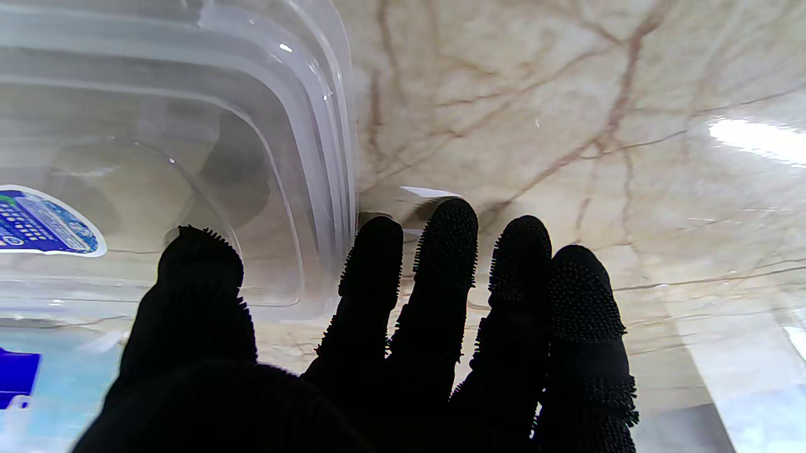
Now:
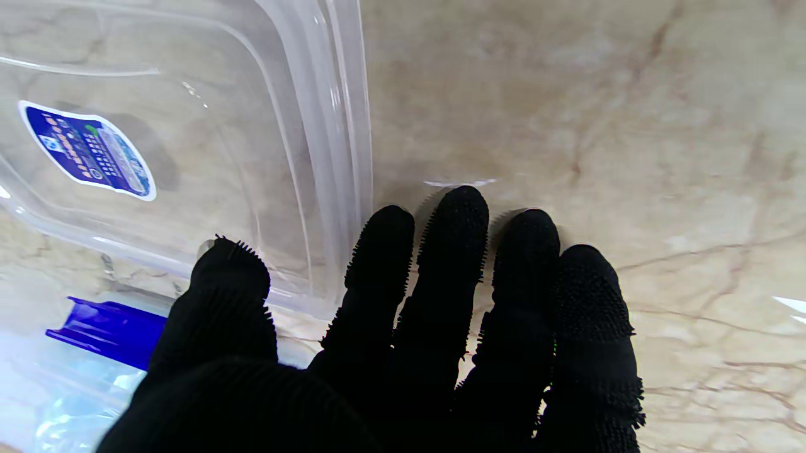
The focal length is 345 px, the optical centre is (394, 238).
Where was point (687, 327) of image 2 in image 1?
hidden
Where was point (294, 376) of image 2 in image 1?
on the gripper
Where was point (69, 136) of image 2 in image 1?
out of view
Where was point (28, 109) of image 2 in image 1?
out of view
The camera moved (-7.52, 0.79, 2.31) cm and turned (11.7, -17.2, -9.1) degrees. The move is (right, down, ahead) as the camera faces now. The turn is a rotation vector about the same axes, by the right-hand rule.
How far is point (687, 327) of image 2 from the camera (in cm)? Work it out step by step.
Same point in image 1: hidden, so can't triangulate
Estimated depth ≈ 11.7 cm
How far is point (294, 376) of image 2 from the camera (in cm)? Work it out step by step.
Same point in image 1: it moves with the camera, so can't triangulate
Estimated depth ≈ 6.0 cm
